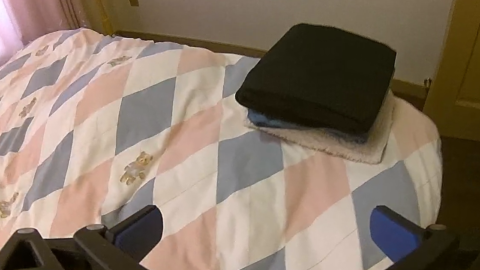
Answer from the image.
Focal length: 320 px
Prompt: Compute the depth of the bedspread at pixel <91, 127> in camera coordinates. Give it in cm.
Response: 63.3 cm.

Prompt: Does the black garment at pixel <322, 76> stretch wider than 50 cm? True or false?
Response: False.

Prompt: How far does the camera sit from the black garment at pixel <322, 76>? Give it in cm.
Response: 54.8 cm.

